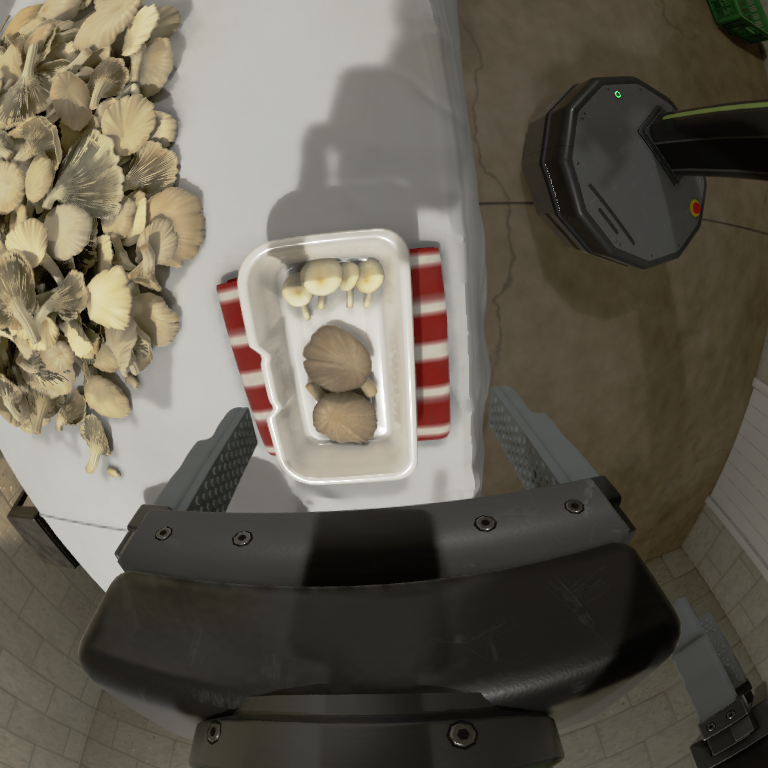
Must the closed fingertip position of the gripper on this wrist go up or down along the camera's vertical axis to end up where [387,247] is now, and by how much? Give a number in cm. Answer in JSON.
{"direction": "up", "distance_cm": 9.2}

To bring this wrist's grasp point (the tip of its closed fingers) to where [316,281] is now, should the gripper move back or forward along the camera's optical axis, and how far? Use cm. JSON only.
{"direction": "forward", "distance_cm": 5.3}

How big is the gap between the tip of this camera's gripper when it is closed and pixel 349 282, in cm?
9.6

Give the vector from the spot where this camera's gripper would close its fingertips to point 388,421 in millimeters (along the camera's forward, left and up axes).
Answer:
(111, -10, -14)

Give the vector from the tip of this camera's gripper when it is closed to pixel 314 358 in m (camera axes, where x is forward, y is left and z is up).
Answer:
(0.071, 0.039, 0.032)

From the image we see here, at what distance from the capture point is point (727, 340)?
108.9 cm

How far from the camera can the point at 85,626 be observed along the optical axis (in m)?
1.35

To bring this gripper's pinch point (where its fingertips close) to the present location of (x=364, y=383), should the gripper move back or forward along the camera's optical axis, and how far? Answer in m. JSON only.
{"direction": "forward", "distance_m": 0.075}

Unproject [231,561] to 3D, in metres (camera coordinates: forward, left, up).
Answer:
(0.061, 0.030, -0.035)

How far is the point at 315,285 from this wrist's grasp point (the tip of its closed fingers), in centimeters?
10.0

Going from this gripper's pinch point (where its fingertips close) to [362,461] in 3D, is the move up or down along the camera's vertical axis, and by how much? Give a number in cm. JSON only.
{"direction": "down", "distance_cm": 4.4}

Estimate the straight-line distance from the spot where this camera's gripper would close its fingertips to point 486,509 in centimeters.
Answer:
9.7

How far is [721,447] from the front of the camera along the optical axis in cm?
137.7

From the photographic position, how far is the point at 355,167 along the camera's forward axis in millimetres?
211

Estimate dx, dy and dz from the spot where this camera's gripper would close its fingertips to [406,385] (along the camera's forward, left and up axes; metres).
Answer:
(0.065, -0.021, 0.014)

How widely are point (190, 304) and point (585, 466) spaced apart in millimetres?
274

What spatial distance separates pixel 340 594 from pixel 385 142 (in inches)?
9.71

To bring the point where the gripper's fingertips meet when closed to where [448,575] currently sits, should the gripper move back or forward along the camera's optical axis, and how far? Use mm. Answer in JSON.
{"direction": "back", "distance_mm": 105}

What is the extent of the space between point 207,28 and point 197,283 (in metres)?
0.21

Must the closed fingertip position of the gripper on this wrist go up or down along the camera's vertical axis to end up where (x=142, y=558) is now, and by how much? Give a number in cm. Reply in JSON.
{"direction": "down", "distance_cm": 2.3}
